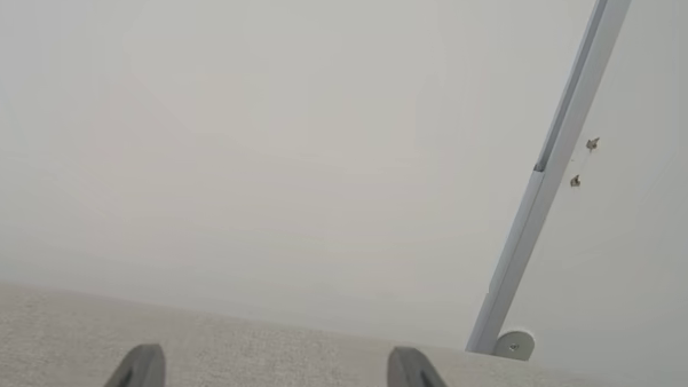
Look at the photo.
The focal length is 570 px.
### Estimate the camera's range to the spot at column 46, row 299.
371 mm

### Estimate the camera's range to the spot at column 4, row 214.
515 mm

### Estimate the camera's range to the spot at column 504, row 267.
590 mm

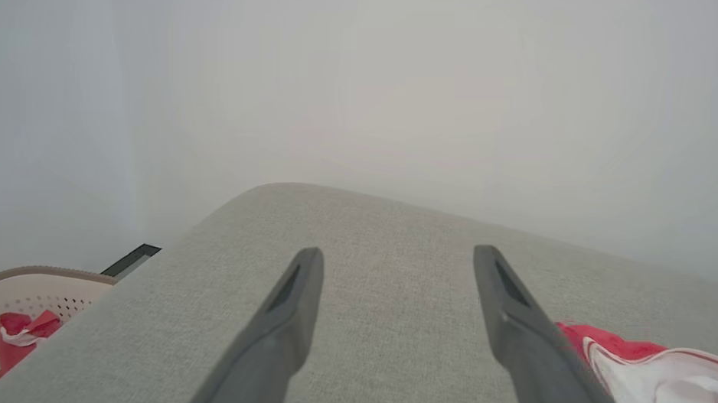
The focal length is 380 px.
### Estimate the camera's range to the spot at column 703, row 264.
570 mm

### Estimate the camera's range to the spot at column 213, row 49.
643 mm

### Estimate the camera's range to the spot at column 14, row 353.
574 mm

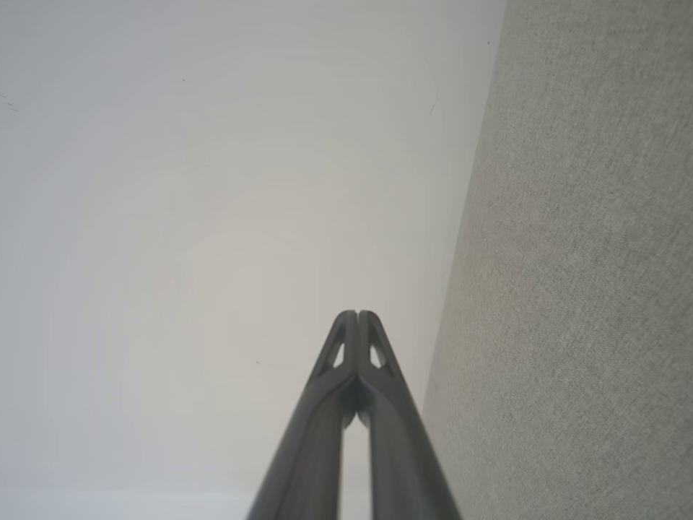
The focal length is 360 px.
### Estimate the camera's range to the spot at column 536, row 388.
223 mm

### Estimate the camera's range to the spot at column 207, row 117.
463 mm

### Estimate the camera's range to the spot at column 386, row 178.
495 mm

